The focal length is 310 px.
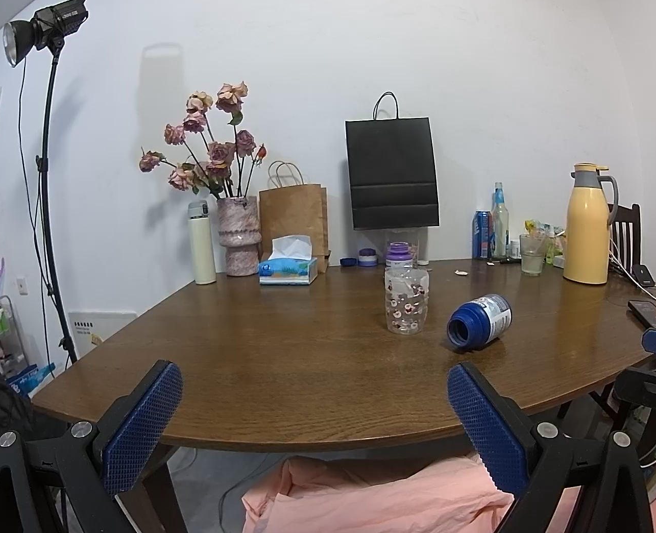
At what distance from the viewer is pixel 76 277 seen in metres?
1.039

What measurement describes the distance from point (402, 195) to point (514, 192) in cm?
49.7

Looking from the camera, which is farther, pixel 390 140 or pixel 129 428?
pixel 390 140

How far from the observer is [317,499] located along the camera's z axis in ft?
0.797

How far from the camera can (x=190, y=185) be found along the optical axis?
82.6 centimetres

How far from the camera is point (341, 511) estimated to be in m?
0.224

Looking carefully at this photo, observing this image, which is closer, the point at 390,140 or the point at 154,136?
the point at 390,140

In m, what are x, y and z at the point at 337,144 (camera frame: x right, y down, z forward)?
(0.034, -0.397, 0.969)

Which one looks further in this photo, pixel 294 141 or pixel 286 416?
pixel 294 141

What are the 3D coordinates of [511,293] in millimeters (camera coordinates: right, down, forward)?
(415, 59, 621)

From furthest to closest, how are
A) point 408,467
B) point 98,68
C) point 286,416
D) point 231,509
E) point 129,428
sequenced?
point 98,68 > point 231,509 > point 408,467 > point 286,416 > point 129,428

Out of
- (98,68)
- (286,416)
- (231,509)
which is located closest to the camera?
(286,416)

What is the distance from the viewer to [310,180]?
3.255ft

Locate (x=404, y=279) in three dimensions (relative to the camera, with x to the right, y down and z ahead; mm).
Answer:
(110, 18, 444)

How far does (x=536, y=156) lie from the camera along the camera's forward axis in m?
0.968

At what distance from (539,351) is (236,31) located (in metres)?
1.268

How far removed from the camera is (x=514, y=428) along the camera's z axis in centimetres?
6.4

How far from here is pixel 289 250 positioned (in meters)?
0.850

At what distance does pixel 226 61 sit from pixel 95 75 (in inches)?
25.03

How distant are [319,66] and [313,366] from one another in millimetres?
964

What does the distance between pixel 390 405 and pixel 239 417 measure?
0.154 m

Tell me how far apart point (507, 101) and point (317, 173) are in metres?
0.789

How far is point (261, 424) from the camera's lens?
27.2cm
